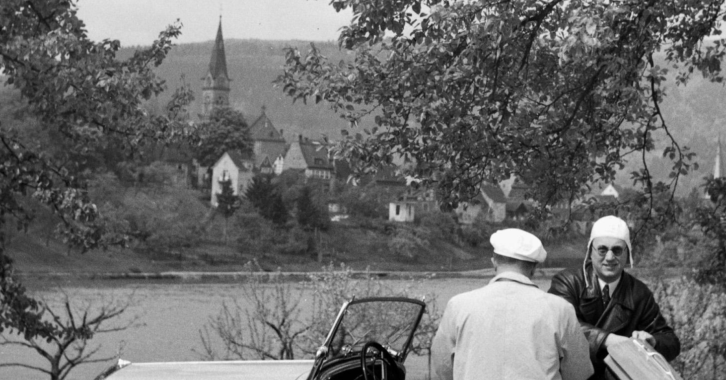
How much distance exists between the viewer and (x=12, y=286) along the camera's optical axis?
15062mm

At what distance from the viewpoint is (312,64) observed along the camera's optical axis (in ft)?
46.5

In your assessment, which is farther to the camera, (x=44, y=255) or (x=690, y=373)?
(x=44, y=255)

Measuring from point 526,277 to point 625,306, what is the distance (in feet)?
3.98

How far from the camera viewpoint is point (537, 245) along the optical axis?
14.3 ft

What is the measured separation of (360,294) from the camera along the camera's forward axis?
2214cm

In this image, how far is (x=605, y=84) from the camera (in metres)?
13.1

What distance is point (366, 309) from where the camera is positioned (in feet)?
20.9

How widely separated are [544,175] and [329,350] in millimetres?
8383

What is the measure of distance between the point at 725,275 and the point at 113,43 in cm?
1002

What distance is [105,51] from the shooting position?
14390 mm

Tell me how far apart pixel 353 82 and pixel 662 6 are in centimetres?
383

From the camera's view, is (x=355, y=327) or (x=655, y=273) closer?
(x=355, y=327)

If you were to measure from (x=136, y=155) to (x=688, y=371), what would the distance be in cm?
1005

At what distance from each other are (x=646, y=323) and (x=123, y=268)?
7572 cm

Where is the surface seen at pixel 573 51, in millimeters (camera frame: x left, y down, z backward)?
(-2050, -1350, -10042)

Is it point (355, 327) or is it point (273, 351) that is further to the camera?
point (273, 351)

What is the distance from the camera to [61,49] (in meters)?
12.9

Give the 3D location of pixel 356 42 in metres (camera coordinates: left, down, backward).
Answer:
(0.07, -1.71, -11.93)

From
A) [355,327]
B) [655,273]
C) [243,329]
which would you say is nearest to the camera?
[355,327]

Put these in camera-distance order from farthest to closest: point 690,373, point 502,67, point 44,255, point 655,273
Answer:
point 44,255, point 655,273, point 690,373, point 502,67

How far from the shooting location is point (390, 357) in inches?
210

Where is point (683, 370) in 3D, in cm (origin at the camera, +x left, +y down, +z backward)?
(-543, 306, -1744)
